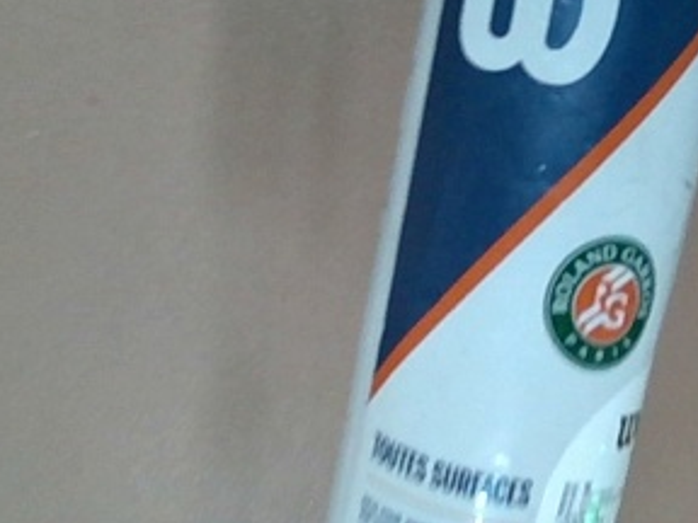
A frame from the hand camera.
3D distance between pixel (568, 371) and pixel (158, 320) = 12.7 cm
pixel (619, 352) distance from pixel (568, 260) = 2.7 cm
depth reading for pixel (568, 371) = 20.1 cm
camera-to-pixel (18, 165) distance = 27.0 cm
